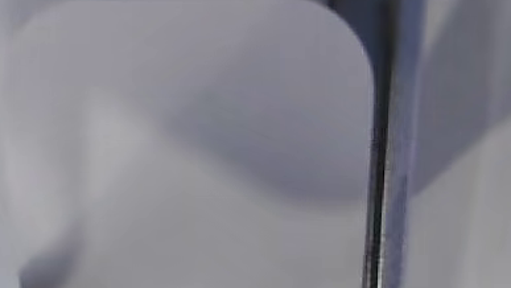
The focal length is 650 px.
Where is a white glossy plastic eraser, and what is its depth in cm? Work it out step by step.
Location: (189, 274)
Opposite edges: (20, 273), (361, 273)
Size in pixels = 361 - 20 = 341 px
Physical size ≈ 5.9 cm
Depth = focal length × physical size / size in pixels = 650 × 5.9 / 341 = 11.2 cm
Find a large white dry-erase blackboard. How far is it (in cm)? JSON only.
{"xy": [382, 180], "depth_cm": 13.1}
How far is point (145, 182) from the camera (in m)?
0.108
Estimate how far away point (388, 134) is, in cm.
12.8
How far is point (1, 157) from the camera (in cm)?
14.6
